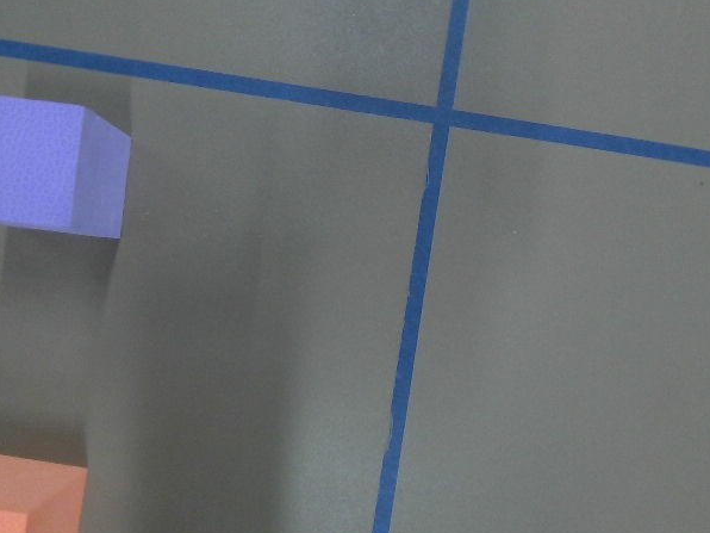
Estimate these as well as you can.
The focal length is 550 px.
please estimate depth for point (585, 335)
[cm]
33.5 cm
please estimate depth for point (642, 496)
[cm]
33.4 cm
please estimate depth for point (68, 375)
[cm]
32.8 cm
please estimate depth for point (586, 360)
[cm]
33.5 cm
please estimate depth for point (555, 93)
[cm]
33.7 cm
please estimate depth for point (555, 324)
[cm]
33.5 cm
